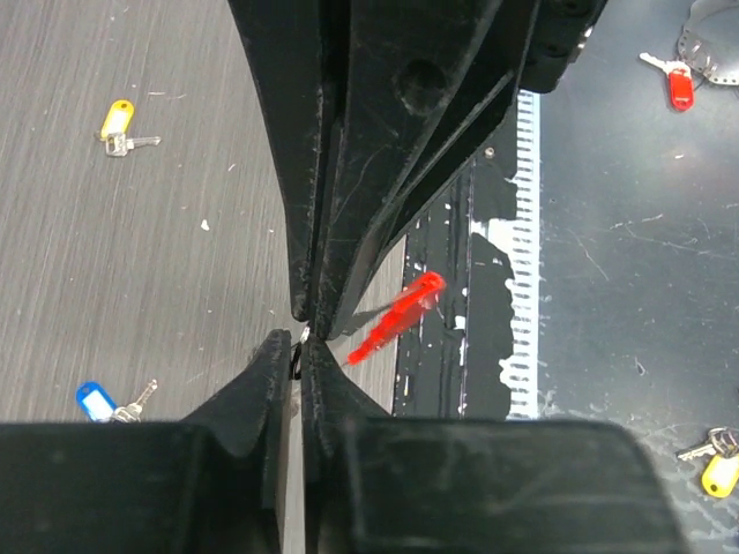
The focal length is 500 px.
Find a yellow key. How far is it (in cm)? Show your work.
Location: (724, 470)
Edges: (711, 495), (730, 457)
Span in pixels = √((730 − 711)² + (495 − 457)²) = 42 px
Actual span ≈ 3.8 cm
Depth = focal length × actual span ÷ span in pixels = 500 × 3.8 ÷ 42 = 45.2 cm
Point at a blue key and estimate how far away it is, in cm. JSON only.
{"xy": [95, 403], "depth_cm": 42.6}
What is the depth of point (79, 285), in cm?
45.5
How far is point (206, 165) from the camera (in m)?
0.49
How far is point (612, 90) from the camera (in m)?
0.52
